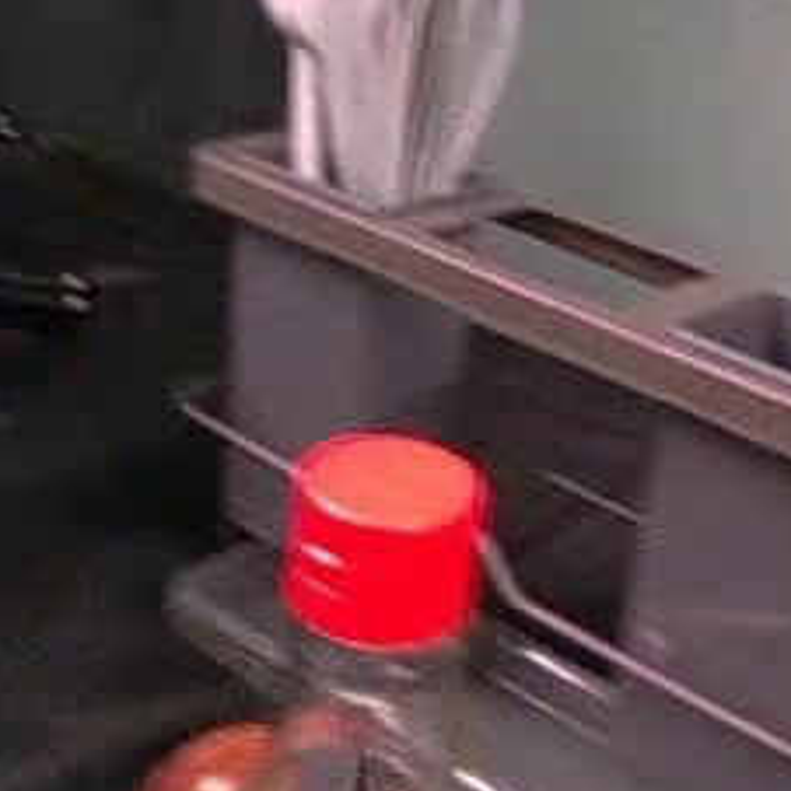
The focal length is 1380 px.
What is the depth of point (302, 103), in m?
0.404
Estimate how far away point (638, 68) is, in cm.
95.4
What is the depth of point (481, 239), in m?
0.374
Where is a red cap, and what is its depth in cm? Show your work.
Location: (386, 526)
Opposite edges: (372, 650), (398, 434)
Size in the image = √((398 - 372)² + (650 - 434)²) = 218 px
Physical size ≈ 3.5 cm
Distance from the camera = focal length · physical size / size in the image = 1380 · 3.5 / 218 = 22.2 cm
